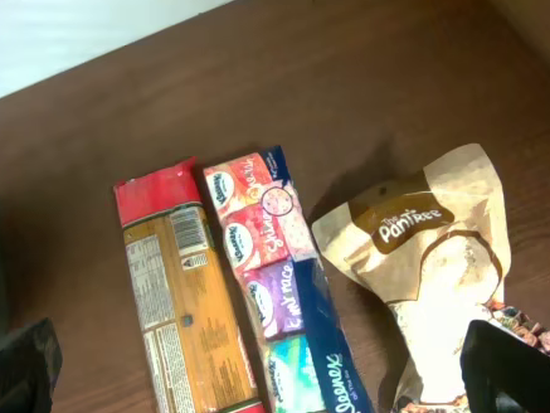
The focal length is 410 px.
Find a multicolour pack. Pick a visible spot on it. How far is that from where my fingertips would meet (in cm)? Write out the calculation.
Where the fingertips would meet: pixel (261, 339), depth ≈ 9.5 cm
Multicolour pack: pixel (314, 380), depth ≈ 28.0 cm
Forward = object depth - fingertip depth = 28.0 - 9.5 = 18.5 cm
Right of the fingertips ≈ 3.6 cm
Down from the fingertips ≈ 9.7 cm
Straight-line distance = sqrt(forward^2 + right^2 + down^2) = sqrt(18.5^2 + 3.6^2 + 9.7^2) = 21.2 cm
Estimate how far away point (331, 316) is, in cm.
30.5
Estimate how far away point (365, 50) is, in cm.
46.9
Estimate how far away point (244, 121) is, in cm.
45.6
